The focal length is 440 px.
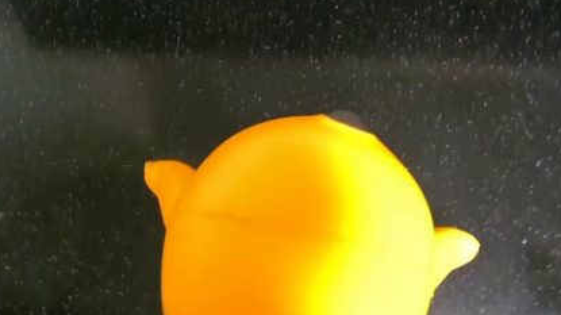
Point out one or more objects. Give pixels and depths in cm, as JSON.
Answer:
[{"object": "smooth orange moulded animal toy", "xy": [300, 272], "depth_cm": 6.2}]

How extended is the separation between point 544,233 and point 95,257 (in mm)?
198

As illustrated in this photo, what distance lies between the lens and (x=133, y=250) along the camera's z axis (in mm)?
199

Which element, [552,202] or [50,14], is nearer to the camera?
[552,202]

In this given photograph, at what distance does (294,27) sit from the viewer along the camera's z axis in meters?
0.23

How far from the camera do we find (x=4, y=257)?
20.3 cm

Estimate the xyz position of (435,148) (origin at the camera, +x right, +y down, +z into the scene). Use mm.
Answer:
(70, -4, 202)

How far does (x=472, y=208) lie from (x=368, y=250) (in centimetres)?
14.6

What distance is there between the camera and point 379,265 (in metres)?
0.07

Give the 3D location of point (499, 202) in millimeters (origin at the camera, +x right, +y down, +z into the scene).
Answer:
(95, 19, 193)

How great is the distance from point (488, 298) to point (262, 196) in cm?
15.4

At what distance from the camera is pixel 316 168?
0.227 ft

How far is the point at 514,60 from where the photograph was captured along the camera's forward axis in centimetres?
21.0

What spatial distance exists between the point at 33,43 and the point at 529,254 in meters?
0.27

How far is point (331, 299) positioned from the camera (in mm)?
62

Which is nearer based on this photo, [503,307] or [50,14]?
[503,307]

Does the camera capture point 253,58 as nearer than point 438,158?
No

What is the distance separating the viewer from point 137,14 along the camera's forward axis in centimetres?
23.5
